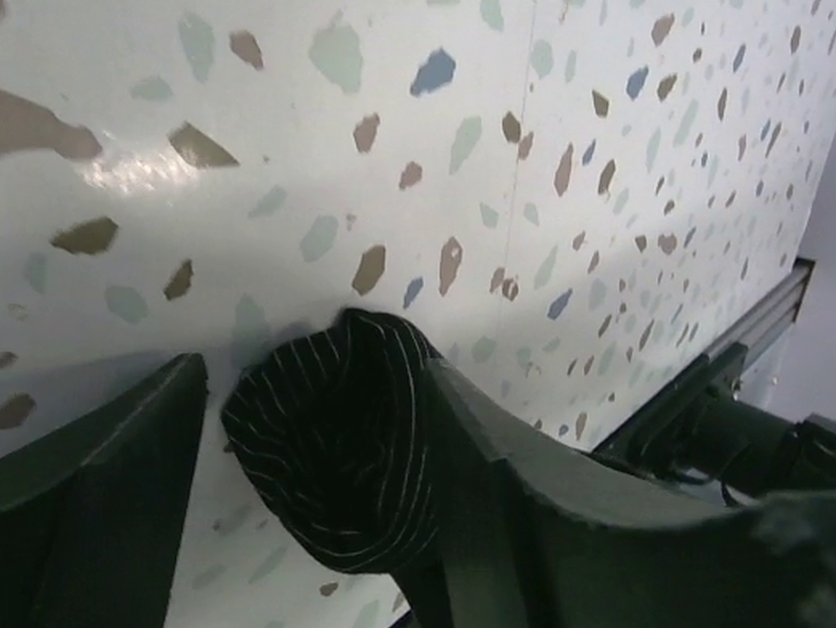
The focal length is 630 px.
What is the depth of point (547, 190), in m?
0.247
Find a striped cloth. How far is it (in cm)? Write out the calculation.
Pixel: (321, 421)
Edges: (327, 565), (331, 328)
Span in pixels = sqrt((331 - 327)^2 + (565 - 328)^2) = 237 px
Physical span ≈ 6.4 cm
Depth = focal length * physical span / span in pixels = 630 * 6.4 / 237 = 17.0 cm
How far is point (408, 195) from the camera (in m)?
0.192
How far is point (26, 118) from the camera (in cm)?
11.4
